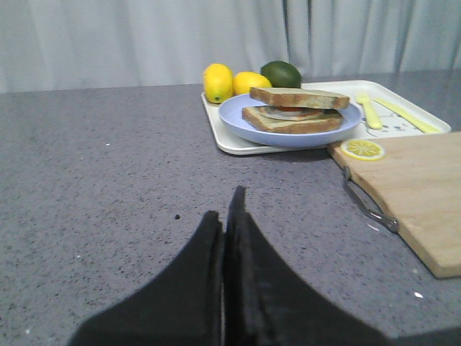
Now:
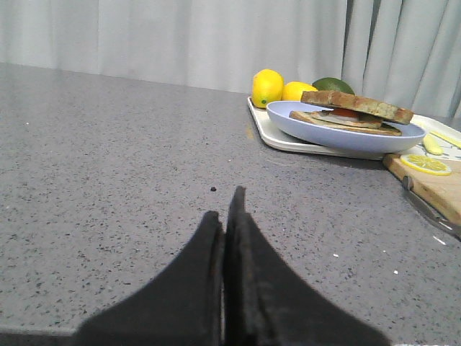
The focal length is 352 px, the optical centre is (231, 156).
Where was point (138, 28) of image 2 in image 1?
[81, 38]
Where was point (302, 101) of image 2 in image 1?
[251, 96]
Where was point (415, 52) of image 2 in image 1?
[355, 16]
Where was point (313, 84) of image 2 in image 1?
[261, 70]
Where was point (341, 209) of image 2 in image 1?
[288, 214]
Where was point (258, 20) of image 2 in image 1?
[199, 11]
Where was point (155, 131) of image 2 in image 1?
[118, 156]
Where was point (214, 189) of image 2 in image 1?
[178, 216]
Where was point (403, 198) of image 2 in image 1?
[343, 190]
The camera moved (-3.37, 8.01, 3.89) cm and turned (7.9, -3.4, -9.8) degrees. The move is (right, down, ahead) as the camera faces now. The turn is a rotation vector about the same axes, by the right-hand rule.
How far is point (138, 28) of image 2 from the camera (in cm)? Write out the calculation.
Same point in image 1: (81, 38)
Lens distortion: small
With the camera's turn undone = (81, 38) rotated by (-7.9, 3.4, 9.8) degrees = (127, 71)
Parallax in y = 71 - 28 = 43 px
Pixels from centre = 71 - 156 = -85 px
Depth = (focal length * move down - pixels from centre * move ahead) / parallax = (352 * 8.01 - (-85) * 3.89) / 43 = (2819.52 - (-330.65)) / 43 = 3150.17 / 43 = 73.3 cm
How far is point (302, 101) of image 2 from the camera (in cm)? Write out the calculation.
Same point in image 1: (251, 96)
Lens distortion: small
With the camera's turn undone = (251, 96) rotated by (-7.9, 3.4, 9.8) degrees = (277, 151)
Parallax in y = 151 - 101 = 50 px
Pixels from centre = 151 - 156 = -5 px
Depth = (focal length * move down - pixels from centre * move ahead) / parallax = (352 * 8.01 - (-5) * 3.89) / 50 = (2819.52 - (-19.45)) / 50 = 2838.97 / 50 = 56.8 cm
